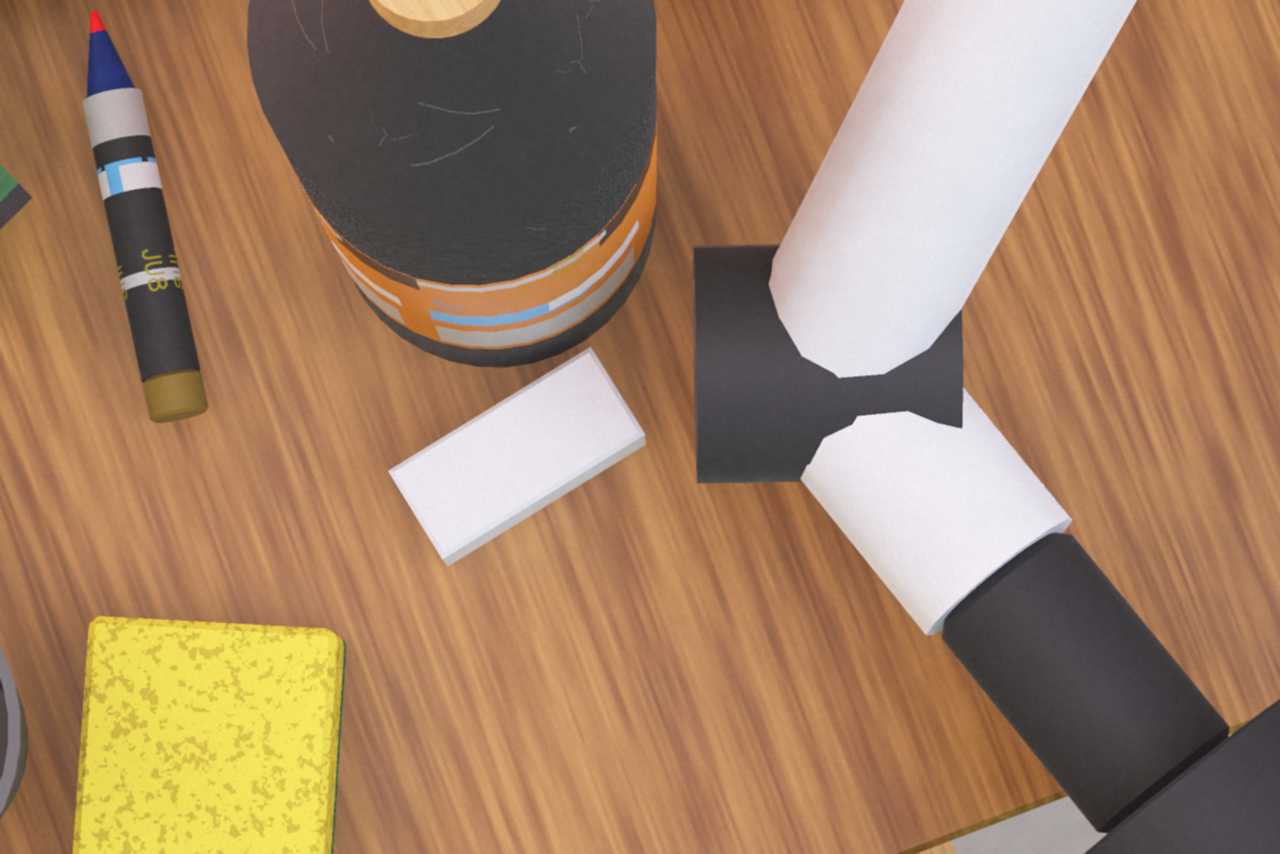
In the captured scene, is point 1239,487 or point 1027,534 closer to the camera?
point 1027,534

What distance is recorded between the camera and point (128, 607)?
105.0cm

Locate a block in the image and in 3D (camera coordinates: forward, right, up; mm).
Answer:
(518,456), at (1025, -32, -8)

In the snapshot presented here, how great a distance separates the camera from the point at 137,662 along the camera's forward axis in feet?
3.332

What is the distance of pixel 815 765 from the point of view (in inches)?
41.13

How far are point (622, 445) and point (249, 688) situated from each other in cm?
11.7

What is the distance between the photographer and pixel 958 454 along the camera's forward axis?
0.947 m

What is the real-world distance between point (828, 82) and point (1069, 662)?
206 mm

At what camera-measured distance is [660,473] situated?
105.3 centimetres

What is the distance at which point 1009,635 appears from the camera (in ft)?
3.084

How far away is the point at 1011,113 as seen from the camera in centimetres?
87.9

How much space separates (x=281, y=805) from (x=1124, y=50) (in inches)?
12.16

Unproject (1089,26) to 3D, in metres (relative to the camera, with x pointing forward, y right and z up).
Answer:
(0.862, 0.100, 0.089)

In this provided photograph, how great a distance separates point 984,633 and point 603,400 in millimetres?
138

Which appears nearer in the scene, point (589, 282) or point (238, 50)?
point (589, 282)

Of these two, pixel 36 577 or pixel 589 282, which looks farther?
pixel 36 577

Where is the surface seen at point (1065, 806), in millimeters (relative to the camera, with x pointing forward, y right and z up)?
(1766, 194, -173)

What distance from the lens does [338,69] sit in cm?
79.6
